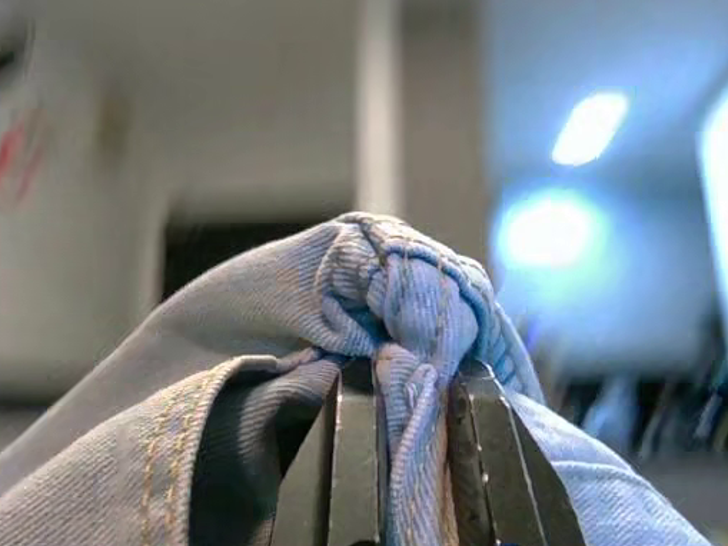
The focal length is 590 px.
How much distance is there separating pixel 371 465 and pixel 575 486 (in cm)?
3.8

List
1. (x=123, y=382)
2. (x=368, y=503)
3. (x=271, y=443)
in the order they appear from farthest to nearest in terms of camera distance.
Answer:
1. (x=123, y=382)
2. (x=271, y=443)
3. (x=368, y=503)

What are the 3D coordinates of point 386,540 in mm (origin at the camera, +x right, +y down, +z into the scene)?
(3, 32, 68)

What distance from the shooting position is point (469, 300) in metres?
0.102

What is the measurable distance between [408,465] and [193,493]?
0.033 meters

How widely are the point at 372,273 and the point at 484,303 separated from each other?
0.067 feet

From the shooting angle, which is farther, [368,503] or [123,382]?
[123,382]

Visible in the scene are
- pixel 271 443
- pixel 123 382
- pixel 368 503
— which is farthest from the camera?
pixel 123 382

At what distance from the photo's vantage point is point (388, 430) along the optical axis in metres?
0.082

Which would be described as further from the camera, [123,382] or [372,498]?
[123,382]

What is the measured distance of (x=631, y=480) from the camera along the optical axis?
0.095 meters

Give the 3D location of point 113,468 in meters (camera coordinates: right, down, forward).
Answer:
(-0.036, 0.028, 0.083)

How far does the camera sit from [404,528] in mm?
71

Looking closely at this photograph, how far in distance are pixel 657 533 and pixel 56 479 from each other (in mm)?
91

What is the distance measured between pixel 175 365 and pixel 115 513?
51mm

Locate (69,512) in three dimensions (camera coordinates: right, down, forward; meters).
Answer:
(-0.042, 0.034, 0.081)

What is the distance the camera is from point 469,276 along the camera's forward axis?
10.3cm

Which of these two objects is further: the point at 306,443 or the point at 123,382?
the point at 123,382

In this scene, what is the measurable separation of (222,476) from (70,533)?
0.071 feet

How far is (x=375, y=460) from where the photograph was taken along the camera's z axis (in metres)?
0.073

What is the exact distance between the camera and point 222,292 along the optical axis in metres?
0.122

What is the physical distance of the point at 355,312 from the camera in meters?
0.104

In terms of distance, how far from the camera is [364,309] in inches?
4.08
